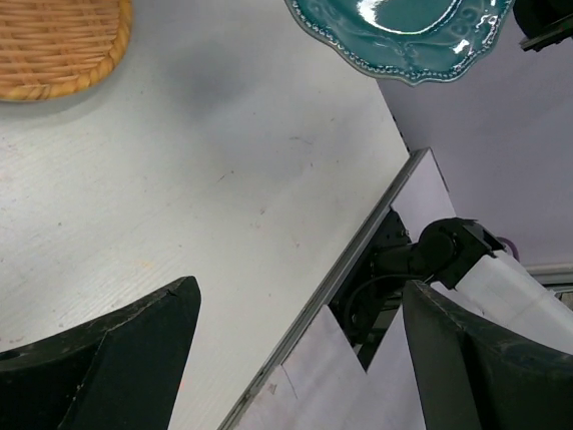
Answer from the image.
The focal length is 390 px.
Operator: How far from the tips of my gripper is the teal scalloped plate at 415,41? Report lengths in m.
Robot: 0.196 metres
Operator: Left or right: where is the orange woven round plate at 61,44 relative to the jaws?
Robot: Left
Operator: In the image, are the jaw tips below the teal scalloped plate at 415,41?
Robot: Yes
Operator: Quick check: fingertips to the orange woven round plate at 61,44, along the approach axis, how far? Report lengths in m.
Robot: 0.179 metres
